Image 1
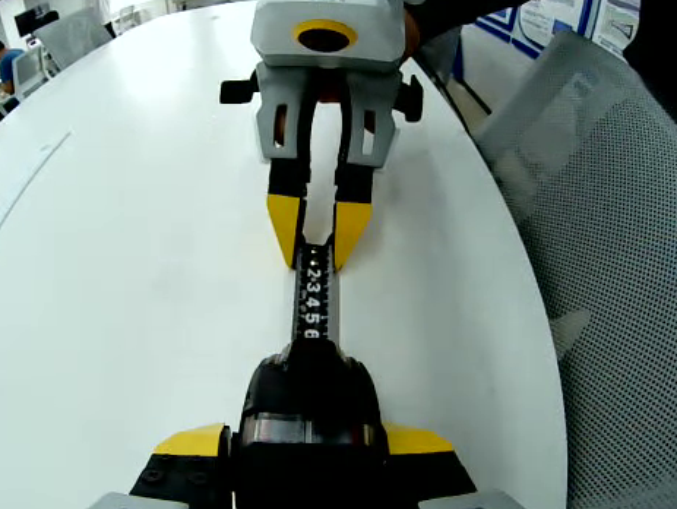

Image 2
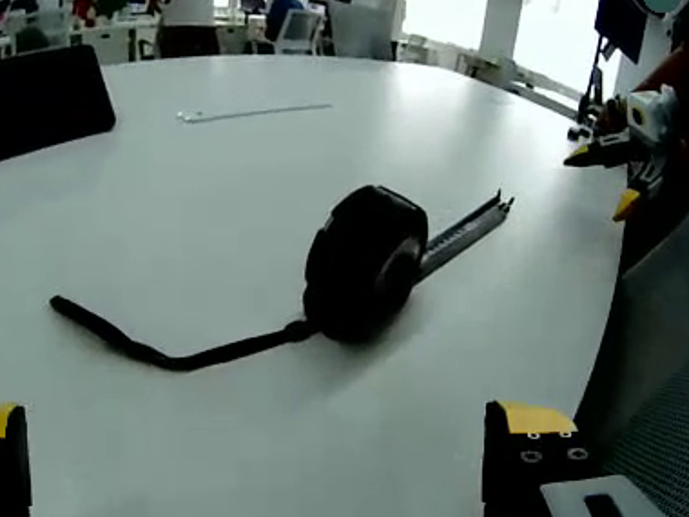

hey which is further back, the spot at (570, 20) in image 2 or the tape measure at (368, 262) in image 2 The spot at (570, 20) in image 2
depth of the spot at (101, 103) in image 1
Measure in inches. About 15.7 in
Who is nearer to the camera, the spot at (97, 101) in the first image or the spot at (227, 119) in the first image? The spot at (227, 119) in the first image
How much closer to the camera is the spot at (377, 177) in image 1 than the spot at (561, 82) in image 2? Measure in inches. 163.1 in
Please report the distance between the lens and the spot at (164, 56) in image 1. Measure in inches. About 21.0 in
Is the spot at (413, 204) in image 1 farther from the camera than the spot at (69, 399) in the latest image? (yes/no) Yes
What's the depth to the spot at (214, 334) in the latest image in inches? About 8.8 in
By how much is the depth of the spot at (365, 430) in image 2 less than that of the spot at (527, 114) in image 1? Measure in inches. 2.8 in
